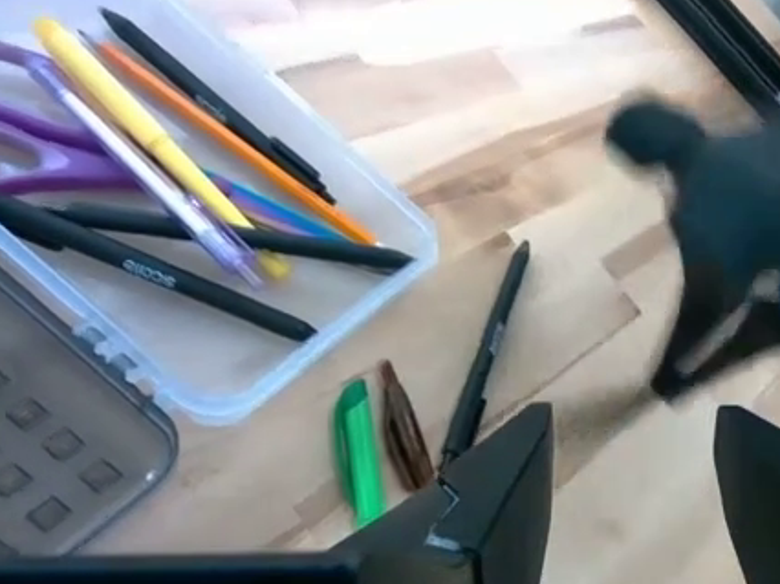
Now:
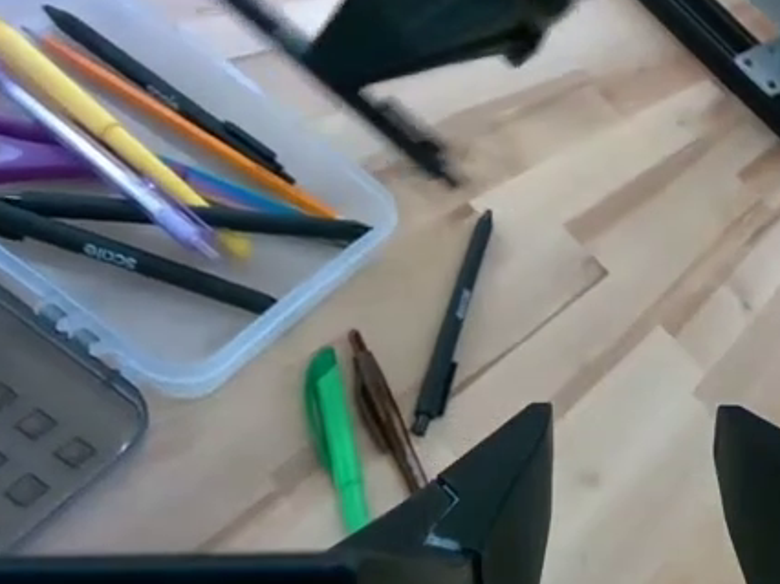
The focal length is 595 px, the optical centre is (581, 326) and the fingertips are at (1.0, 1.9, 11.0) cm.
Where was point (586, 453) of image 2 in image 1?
[609, 503]
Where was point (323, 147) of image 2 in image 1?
[365, 168]
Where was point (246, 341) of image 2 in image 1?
[281, 370]
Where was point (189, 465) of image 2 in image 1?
[216, 495]
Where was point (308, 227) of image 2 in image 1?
[347, 253]
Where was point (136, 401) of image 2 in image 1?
[167, 429]
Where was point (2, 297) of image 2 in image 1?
[40, 312]
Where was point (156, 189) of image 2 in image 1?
[200, 207]
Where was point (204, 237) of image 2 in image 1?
[246, 260]
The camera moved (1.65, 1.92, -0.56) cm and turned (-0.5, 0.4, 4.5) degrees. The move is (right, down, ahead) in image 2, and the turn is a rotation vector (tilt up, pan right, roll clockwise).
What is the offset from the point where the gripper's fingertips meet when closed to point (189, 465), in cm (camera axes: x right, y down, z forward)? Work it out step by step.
In image 1: (216, 495)
Lens distortion: small
Corrected for the turn = (216, 495) rotated by (0.5, -0.4, -4.5) degrees = (225, 518)
Disparity in y = 518 - 465 = 53 px
Pixels from centre = 518 - 326 = 192 px
Depth = (focal length * move down - pixels from centre * move ahead) / disparity = (595 * 1.92 - 192 * (-0.56)) / 53 = (1142.4 - (-107.52)) / 53 = 1249.92 / 53 = 23.6 cm
Right of the camera ≈ -15.8 cm
Down from the camera ≈ 5.6 cm
Offset = (right, down, depth) - fingertips = (-15.8, 5.6, 23.6) - (1.0, 1.9, 11.0) = (-16.8, 3.7, 12.6) cm
Is that point where the fingertips would close? no
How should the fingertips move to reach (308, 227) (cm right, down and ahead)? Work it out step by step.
In image 1: (347, 253)
Lens distortion: small
Corrected for the turn = (347, 253) rotated by (0.5, -0.4, -4.5) degrees = (337, 266)
Disparity in y = 266 - 227 = 39 px
Pixels from centre = 266 - 326 = -60 px
Depth = (focal length * move down - pixels from centre * move ahead) / disparity = (595 * 1.92 - (-60) * (-0.56)) / 39 = (1142.4 - 33.6) / 39 = 1108.8 / 39 = 28.4 cm
Right of the camera = (x - centre x) * depth / focal length = (308 - 581) * 28.4 / 595 = -13.0 cm
Down from the camera = (y - centre y) * depth / focal length = (227 - 326) * 28.4 / 595 = -4.7 cm
Offset = (right, down, depth) - fingertips = (-13.0, -4.7, 28.4) - (1.0, 1.9, 11.0) = (-14.0, -6.6, 17.4) cm
Is that point where the fingertips would close? no
